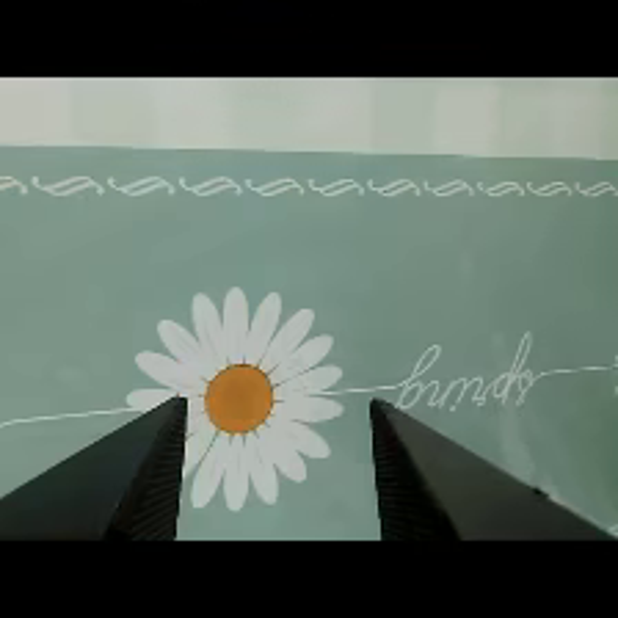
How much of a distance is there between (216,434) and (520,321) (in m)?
0.198

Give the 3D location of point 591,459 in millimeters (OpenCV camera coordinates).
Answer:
(200, 92, 437)

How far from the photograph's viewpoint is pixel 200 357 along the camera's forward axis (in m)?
0.348

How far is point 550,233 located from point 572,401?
4.34 inches

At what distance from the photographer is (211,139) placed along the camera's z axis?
337mm

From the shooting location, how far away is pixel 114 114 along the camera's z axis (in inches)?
12.62

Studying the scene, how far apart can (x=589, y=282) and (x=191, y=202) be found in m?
0.257

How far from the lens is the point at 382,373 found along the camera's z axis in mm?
382

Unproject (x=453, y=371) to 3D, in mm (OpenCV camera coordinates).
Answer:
(99, 31, 397)

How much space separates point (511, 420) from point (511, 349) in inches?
1.78

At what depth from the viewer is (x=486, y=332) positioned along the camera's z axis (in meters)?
0.401

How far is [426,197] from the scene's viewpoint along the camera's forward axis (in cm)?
37.9

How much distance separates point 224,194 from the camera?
343 millimetres

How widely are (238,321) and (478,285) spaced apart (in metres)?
0.148

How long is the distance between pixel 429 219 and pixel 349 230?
5.0 centimetres

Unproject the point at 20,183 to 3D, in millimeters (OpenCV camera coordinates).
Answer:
(-126, -64, 312)

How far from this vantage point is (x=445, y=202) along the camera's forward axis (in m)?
0.383

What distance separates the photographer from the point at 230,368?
0.354 m

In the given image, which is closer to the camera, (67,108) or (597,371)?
(67,108)
